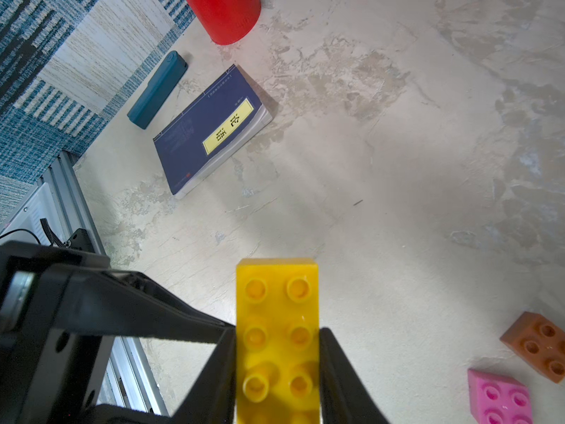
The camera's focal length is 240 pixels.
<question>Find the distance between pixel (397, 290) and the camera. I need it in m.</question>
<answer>Close to 0.242 m.</answer>
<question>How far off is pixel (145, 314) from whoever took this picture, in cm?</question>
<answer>10.5 cm.</answer>
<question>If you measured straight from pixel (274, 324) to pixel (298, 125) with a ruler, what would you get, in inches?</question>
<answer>Roughly 11.1 in.</answer>
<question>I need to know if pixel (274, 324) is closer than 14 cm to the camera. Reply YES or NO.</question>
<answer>YES</answer>
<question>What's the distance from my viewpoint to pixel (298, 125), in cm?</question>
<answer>33.0 cm from the camera.</answer>
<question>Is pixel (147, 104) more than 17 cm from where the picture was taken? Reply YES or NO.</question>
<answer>YES</answer>
